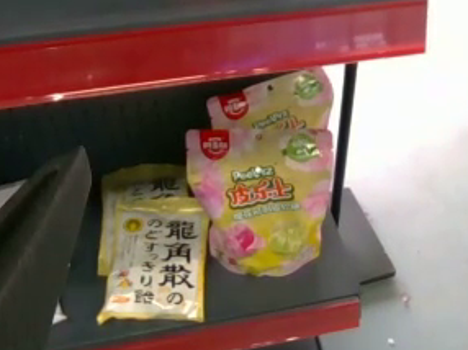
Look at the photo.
**Question:** Which horizontal direction in the camera image points from the yellow packet @ (156, 242) toward the pink-green snack pouch: right or left?
**Answer:** right

**Question:** If this photo were mirrored left-to-right, would the yellow packet @ (156, 242) then appear to the left of the pink-green snack pouch?
**Answer:** no

**Question:** If a level laser beam moves downward across the image from its top, which of the pink-green snack pouch or the yellow packet @ (156, 242) does it cross first?
**Answer:** the pink-green snack pouch

**Question:** Ranked by vertical place in the image, with rank 1 nearest the top edge, which of the pink-green snack pouch or the yellow packet @ (156, 242) has the lower-numbered rank?
**Answer:** the pink-green snack pouch

